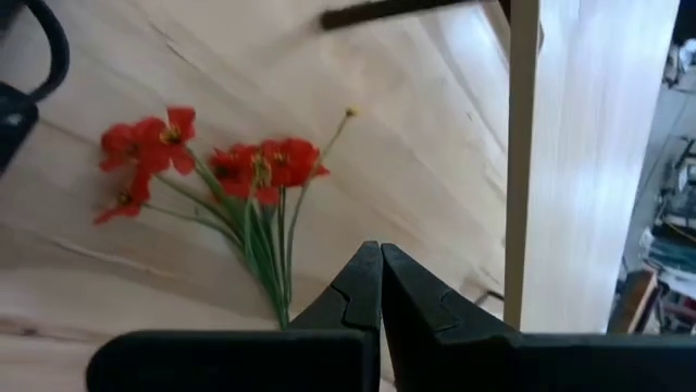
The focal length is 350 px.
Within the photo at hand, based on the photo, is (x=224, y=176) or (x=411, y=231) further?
(x=411, y=231)

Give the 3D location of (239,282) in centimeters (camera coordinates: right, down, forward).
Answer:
(-8.2, 6.2, 26.2)

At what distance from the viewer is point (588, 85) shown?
0.189 metres

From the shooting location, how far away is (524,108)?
0.526 feet

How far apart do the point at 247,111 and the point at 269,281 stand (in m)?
0.125

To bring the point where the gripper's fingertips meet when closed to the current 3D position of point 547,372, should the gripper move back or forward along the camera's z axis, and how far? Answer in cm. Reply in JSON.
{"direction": "back", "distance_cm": 7.4}

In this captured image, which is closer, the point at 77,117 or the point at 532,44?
the point at 532,44

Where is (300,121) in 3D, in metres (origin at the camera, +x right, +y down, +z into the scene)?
(-0.036, -0.057, 0.259)

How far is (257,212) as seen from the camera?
0.814 feet

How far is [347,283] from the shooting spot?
7.6 cm

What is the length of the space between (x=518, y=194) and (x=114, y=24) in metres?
0.226

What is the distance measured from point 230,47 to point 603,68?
21.8cm

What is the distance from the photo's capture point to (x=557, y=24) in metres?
0.152

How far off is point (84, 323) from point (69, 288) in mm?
25

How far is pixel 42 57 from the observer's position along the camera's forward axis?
0.166 m

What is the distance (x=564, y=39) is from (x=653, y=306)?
1.997 metres

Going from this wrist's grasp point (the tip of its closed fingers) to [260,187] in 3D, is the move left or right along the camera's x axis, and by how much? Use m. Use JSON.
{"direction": "left", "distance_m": 0.067}

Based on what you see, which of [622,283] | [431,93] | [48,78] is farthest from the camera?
[622,283]

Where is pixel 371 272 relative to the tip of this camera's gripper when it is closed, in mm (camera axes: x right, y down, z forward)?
(-5, -2, -28)

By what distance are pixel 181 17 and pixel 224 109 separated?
5.5 centimetres

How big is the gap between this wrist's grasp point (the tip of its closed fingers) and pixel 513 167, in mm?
104

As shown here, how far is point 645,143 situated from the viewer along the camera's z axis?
0.941 feet

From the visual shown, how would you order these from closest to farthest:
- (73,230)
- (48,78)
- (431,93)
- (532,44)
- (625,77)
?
(532,44), (48,78), (73,230), (625,77), (431,93)

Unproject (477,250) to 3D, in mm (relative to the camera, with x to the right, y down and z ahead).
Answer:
(170, 69, 467)

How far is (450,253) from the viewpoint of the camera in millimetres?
427

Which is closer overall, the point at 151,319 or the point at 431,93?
the point at 151,319

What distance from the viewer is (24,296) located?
0.185 metres
